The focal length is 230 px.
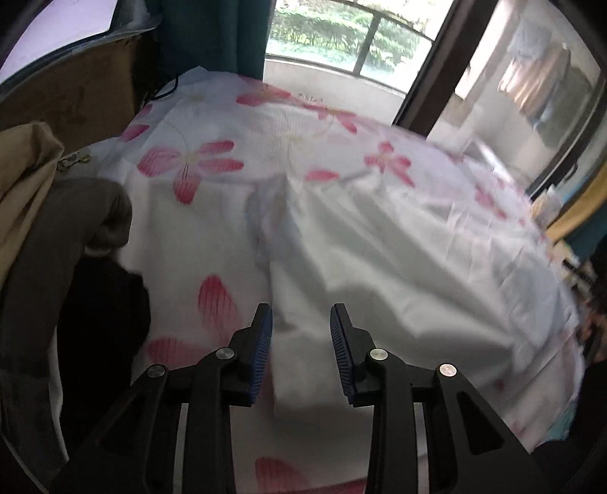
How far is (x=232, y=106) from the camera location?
26.7cm

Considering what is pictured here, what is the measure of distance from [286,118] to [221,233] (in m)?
0.213

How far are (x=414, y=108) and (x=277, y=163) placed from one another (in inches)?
16.19

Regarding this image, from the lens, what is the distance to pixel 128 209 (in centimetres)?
12.6

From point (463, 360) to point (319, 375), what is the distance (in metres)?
0.105

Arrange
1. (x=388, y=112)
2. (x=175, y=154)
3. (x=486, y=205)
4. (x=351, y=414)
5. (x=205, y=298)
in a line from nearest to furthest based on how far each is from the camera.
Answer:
1. (x=351, y=414)
2. (x=205, y=298)
3. (x=175, y=154)
4. (x=486, y=205)
5. (x=388, y=112)

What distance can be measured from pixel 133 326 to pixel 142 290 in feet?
0.073

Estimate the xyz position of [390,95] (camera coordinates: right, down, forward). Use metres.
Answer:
(0.722, -1.235, 1.477)

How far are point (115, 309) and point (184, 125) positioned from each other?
8.48 inches

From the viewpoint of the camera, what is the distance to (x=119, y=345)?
0.083m

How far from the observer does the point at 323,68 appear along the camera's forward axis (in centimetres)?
133.2

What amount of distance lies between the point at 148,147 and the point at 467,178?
508 mm

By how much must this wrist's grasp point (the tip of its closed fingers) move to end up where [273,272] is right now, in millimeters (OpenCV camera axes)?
(-17, -20, 22)

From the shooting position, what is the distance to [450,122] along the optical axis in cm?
156.2

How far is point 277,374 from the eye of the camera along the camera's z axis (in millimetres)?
118

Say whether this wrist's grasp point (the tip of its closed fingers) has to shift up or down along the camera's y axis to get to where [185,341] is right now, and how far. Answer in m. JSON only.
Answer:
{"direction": "down", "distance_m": 0.020}

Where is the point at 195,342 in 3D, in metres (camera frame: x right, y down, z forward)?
(-0.063, 0.055, 0.123)

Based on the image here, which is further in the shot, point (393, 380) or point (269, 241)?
point (269, 241)

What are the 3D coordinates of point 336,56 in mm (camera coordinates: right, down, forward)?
(276, -1463, 1318)

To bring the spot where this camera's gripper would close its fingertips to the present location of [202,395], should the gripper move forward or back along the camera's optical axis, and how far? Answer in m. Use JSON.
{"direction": "back", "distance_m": 0.074}

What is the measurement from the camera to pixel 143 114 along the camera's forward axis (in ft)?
0.644

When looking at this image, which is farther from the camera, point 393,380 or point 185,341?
point 185,341

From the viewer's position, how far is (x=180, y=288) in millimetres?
138

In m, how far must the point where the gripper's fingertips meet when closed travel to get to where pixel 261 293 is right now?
0.034

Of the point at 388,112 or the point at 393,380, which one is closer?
the point at 393,380

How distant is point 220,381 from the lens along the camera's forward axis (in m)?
0.064

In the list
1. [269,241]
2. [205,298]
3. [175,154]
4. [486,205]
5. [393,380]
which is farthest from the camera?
[486,205]
